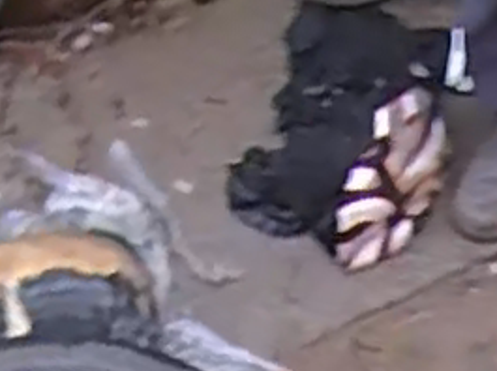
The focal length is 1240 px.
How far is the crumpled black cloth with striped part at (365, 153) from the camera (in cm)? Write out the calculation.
Edge pixels: (448, 29), (347, 271)
True size ≈ 29.9 cm
Apparent size = √((448 - 347)² + (271 - 29)²) = 262 px
Depth = focal length × true size / apparent size = 1240 × 29.9 / 262 = 141.5 cm
